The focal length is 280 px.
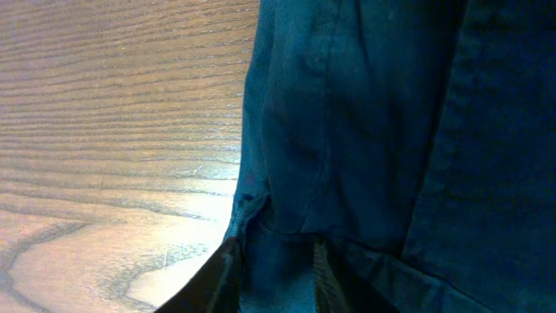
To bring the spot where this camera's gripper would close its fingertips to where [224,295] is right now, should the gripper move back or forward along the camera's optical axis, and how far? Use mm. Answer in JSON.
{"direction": "back", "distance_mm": 20}

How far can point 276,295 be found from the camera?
0.11 m

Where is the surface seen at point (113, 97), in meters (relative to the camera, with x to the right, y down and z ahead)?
(-0.093, -0.033, 0.161)

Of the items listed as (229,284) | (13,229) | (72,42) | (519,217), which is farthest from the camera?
(13,229)

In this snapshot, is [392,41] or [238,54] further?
[238,54]

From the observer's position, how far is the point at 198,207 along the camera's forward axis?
157mm

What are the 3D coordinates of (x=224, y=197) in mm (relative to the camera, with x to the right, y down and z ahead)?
(-28, 23, 153)

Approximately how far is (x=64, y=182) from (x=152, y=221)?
0.07m

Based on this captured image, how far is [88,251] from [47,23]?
0.461ft

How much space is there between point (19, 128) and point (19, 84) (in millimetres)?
27

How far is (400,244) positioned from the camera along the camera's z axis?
0.13 metres

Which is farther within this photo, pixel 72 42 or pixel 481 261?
pixel 72 42

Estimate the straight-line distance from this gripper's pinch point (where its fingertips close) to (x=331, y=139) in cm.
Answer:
5.5

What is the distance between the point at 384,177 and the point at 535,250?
68 mm

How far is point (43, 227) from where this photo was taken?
0.18 metres

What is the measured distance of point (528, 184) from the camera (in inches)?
4.51

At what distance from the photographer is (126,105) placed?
0.523 feet

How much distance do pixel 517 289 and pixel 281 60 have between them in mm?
142

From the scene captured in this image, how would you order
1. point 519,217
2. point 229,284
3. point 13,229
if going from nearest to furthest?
point 229,284 → point 519,217 → point 13,229

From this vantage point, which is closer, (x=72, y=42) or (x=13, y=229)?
(x=72, y=42)

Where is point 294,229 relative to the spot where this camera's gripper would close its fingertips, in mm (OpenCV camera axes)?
(8, -5, 19)

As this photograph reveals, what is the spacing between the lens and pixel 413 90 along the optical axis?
119 mm

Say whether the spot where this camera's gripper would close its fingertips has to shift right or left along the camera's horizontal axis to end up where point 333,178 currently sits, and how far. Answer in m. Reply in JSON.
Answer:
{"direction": "right", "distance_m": 0.025}

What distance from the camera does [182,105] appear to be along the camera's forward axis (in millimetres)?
152

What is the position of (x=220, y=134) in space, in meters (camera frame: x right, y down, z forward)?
(-0.029, -0.011, 0.149)

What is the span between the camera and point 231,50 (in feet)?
0.47

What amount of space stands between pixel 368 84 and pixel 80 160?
0.17m
